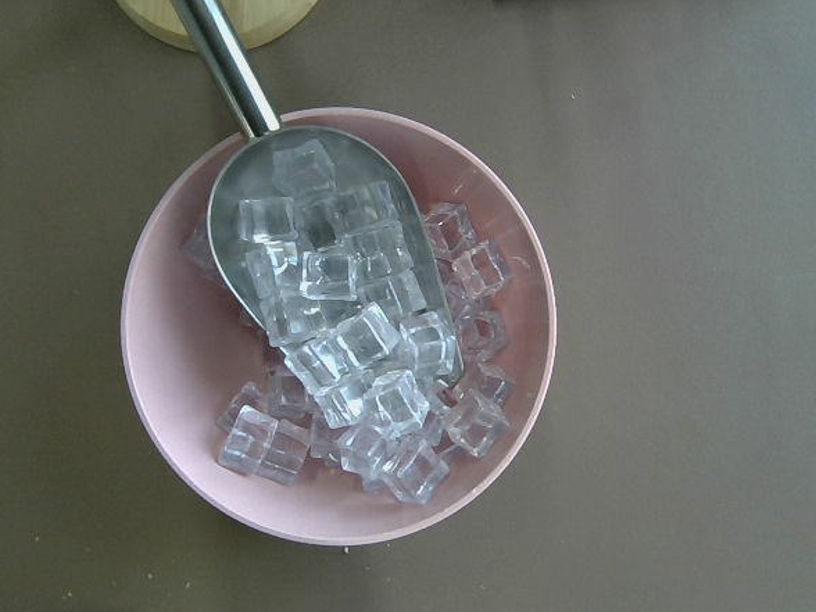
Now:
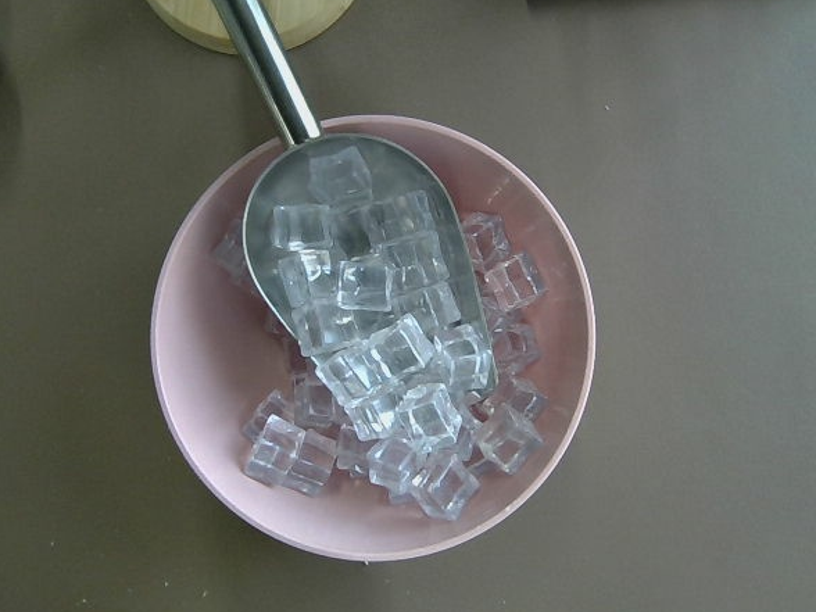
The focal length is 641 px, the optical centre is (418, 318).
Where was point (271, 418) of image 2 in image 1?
[244, 409]
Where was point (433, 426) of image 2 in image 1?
[401, 412]
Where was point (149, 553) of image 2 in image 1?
[132, 546]
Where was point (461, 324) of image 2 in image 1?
[426, 311]
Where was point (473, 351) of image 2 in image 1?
[438, 338]
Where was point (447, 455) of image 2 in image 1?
[416, 441]
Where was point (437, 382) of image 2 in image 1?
[404, 368]
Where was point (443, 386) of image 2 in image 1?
[409, 372]
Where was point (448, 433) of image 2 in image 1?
[415, 419]
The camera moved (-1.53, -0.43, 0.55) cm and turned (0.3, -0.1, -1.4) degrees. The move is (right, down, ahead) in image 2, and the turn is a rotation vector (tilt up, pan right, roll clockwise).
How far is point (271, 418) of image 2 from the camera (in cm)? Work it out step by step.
In image 1: (244, 409)
Lens distortion: small
Corrected for the turn = (244, 409) rotated by (-0.3, 0.1, 1.4) degrees = (243, 408)
Shift in x = 243 - 271 = -28 px
Pixels from centre = 243 - 418 = -175 px
Depth = (focal length * move right - pixels from centre * move ahead) / shift = (641 * (-1.53) - (-175) * 0.55) / (-28) = (-980.73 - (-96.25)) / (-28) = -884.48 / (-28) = 31.6 cm
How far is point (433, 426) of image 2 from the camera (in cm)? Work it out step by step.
In image 1: (401, 412)
Lens distortion: small
Corrected for the turn = (401, 412) rotated by (-0.3, 0.1, 1.4) degrees = (400, 415)
Shift in x = 400 - 433 = -33 px
Pixels from centre = 400 - 418 = -18 px
Depth = (focal length * move right - pixels from centre * move ahead) / shift = (641 * (-1.53) - (-18) * 0.55) / (-33) = (-980.73 - (-9.9)) / (-33) = -970.83 / (-33) = 29.4 cm
